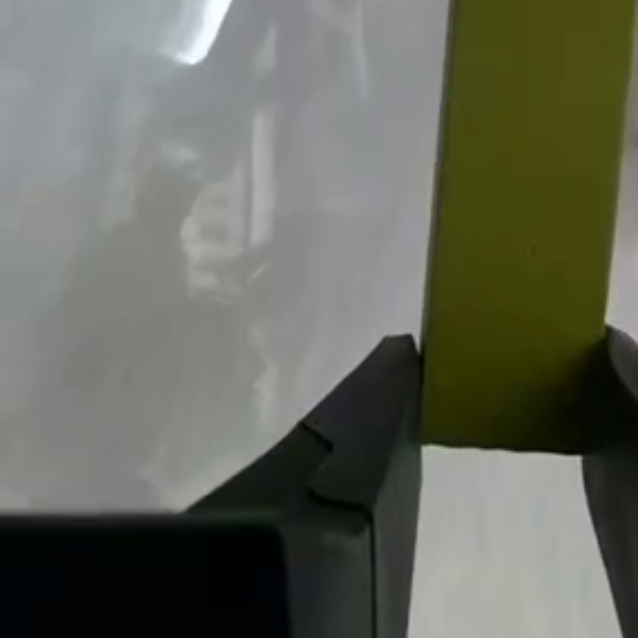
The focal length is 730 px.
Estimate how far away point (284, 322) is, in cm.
21.6
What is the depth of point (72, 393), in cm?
17.6
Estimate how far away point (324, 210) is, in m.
0.246
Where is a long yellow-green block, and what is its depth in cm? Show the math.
Pixel: (529, 166)
Endpoints: (435, 165), (619, 180)
Span in pixels = sqrt((619 - 435)^2 + (180 - 165)^2) = 185 px
Physical span: about 2.4 cm
Depth = focal length * physical span / span in pixels = 730 * 2.4 / 185 = 9.5 cm
